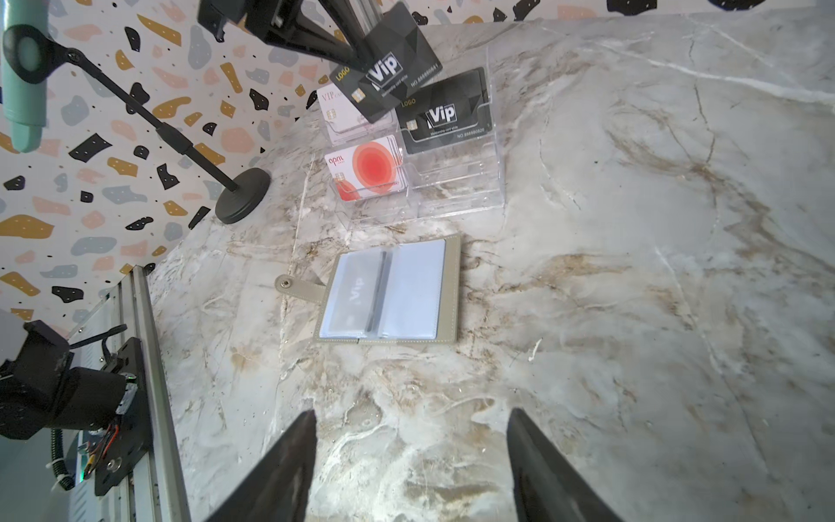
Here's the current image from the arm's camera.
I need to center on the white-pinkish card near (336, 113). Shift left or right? Left
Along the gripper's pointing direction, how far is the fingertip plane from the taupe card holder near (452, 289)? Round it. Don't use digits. Sixteen centimetres
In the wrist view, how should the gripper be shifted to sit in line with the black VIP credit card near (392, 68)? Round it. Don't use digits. Left by two centimetres and up by eleven centimetres
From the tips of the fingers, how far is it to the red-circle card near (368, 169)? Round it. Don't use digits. Twenty-nine centimetres
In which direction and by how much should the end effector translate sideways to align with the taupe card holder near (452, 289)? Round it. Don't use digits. Right by four centimetres
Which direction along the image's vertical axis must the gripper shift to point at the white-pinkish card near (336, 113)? Up
